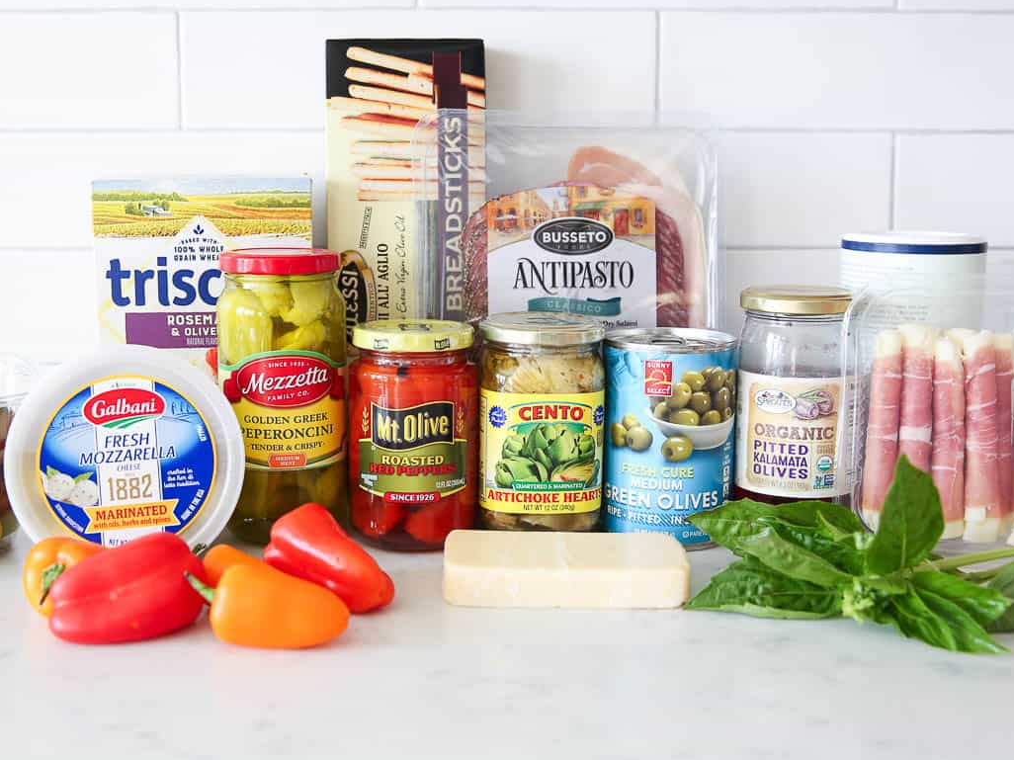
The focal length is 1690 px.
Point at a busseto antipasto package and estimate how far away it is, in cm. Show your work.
Location: (576, 221)
Opposite edges: (422, 203), (717, 240)
Size in the image = √((717 − 422)² + (240 − 203)²) = 297 px
Actual size ≈ 17.7 cm
Depth = focal length × actual size / size in the image = 1690 × 17.7 / 297 = 100.7 cm
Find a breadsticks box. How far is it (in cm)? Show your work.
Location: (391, 176)
Opposite edges: (391, 318), (405, 39)
Size in the image = √((405 − 391)² + (318 − 39)²) = 279 px
Actual size ≈ 16.7 cm
Depth = focal length × actual size / size in the image = 1690 × 16.7 / 279 = 101.2 cm
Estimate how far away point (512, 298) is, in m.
1.00
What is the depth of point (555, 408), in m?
0.92
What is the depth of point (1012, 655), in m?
0.81
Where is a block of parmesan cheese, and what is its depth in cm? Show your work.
Location: (563, 570)
Opposite edges: (442, 567), (687, 572)
Size in the image = √((687 − 442)² + (572 − 567)²) = 245 px
Actual size ≈ 12.4 cm
Depth = focal length × actual size / size in the image = 1690 × 12.4 / 245 = 85.5 cm
